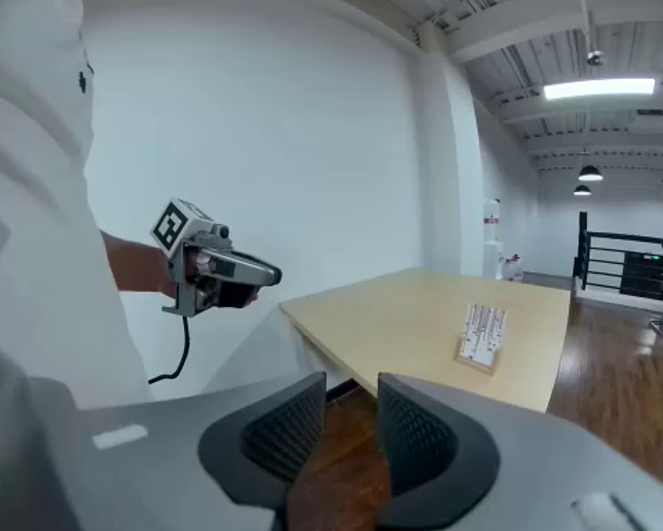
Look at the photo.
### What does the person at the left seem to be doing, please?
Holding up a handheld device with a marker cube

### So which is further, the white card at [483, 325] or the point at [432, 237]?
the point at [432, 237]

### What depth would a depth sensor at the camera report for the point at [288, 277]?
roughly 1.043 m

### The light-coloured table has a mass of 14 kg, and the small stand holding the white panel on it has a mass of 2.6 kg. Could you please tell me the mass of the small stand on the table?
The small stand has a mass of 2.6 kg.

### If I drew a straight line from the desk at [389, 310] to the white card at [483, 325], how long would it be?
roughly 0.396 m

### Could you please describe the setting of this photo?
It is a large indoor room with white walls, a wooden floor and a light wood-coloured table.

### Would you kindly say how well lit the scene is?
Fairly bright and evenly lit

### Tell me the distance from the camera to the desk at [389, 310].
roughly 0.767 m

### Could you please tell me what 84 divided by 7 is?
It is 12

